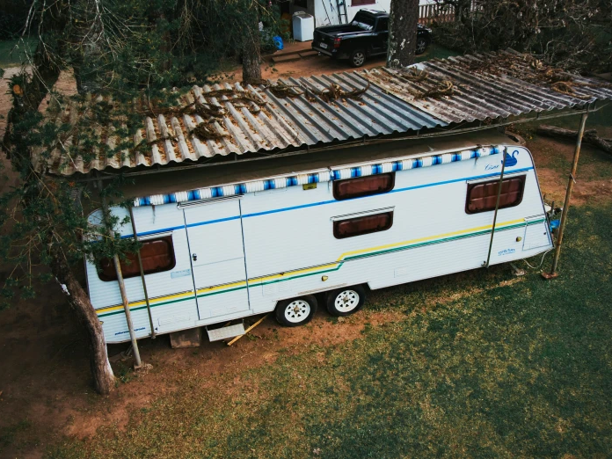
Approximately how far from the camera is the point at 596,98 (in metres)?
8.17

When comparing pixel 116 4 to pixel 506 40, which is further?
pixel 506 40

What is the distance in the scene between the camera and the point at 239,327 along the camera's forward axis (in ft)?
26.6

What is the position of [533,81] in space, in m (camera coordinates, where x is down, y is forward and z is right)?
(-2.38, 9.21, 3.66)

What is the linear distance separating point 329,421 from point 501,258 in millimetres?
3973

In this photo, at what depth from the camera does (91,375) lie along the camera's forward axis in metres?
7.46

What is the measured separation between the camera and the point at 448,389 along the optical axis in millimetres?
7209

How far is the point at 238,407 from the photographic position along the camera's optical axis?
7040 millimetres

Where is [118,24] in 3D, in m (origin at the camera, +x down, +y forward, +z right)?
(-3.12, 8.78, -2.85)

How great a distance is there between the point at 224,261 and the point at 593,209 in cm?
754

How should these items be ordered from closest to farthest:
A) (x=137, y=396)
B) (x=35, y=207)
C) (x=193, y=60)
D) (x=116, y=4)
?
(x=35, y=207), (x=137, y=396), (x=116, y=4), (x=193, y=60)

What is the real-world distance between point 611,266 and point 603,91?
9.35 feet

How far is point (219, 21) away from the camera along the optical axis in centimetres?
1155

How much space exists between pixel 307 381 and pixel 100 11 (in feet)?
19.6

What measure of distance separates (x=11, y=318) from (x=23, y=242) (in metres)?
2.12

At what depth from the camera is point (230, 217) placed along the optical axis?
7.32m

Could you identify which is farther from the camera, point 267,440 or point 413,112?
point 413,112

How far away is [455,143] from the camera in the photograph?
325 inches

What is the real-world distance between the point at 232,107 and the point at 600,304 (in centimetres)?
619

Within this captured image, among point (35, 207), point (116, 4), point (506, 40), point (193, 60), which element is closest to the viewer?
point (35, 207)

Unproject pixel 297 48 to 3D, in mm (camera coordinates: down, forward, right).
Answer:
(-6479, 20632, -298)

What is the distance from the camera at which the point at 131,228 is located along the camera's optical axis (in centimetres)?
695

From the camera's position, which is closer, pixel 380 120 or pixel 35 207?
pixel 35 207
